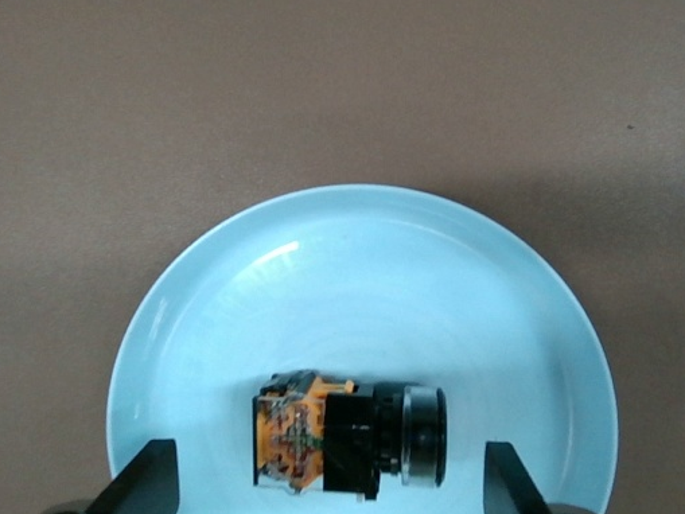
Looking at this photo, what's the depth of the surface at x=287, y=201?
18.5 centimeters
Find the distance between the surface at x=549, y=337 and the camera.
18.6 centimeters
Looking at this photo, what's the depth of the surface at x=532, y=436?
19.3 centimeters
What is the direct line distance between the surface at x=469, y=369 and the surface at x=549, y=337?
3.2 centimeters
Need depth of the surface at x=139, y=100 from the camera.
20.4 centimeters
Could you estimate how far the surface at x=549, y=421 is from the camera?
19.1 centimeters
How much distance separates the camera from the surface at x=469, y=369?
19.4 centimeters
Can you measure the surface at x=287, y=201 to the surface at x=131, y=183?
6.7 centimeters
